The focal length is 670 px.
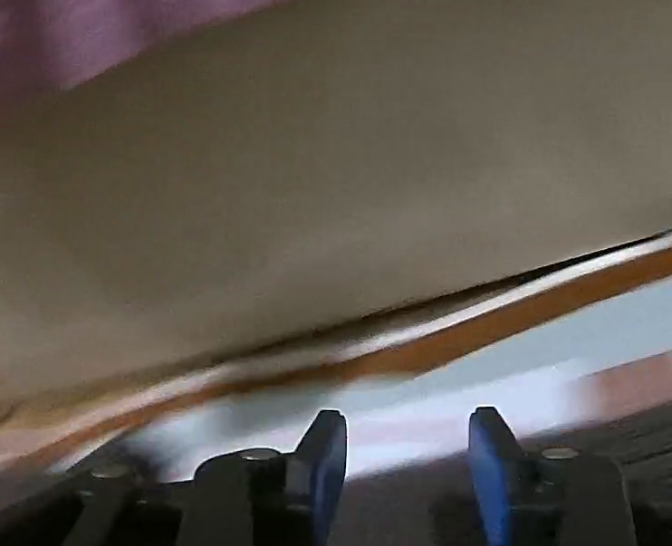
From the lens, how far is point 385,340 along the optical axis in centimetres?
30.5

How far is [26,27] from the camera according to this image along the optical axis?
7.79 inches

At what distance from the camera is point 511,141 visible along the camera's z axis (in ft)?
0.74

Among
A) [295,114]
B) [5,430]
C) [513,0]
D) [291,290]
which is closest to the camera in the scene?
[513,0]

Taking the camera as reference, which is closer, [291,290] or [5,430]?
[291,290]

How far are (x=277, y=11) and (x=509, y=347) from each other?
0.16 meters

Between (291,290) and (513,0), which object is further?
(291,290)

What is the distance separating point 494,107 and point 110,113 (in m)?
0.14

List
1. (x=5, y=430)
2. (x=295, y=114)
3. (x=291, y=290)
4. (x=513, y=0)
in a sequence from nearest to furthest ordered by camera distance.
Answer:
(x=513, y=0) → (x=295, y=114) → (x=291, y=290) → (x=5, y=430)

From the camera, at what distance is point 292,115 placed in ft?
0.77

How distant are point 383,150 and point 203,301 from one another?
0.404 ft

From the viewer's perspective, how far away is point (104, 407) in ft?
1.30

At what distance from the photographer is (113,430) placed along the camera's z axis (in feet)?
1.27

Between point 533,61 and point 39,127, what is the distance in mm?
195

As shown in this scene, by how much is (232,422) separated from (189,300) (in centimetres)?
6.7

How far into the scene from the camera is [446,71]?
0.21m

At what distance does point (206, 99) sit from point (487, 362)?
151 millimetres

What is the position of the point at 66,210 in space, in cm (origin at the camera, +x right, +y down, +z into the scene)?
(-12.3, -2.8, 29.0)

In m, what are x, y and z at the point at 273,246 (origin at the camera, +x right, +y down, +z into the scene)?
(-0.026, -0.011, 0.282)

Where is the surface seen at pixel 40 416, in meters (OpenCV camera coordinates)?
(-0.204, 0.096, 0.427)

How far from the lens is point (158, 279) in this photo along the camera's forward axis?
31.0 centimetres

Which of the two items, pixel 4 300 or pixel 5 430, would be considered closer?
pixel 4 300

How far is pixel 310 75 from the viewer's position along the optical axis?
0.22m
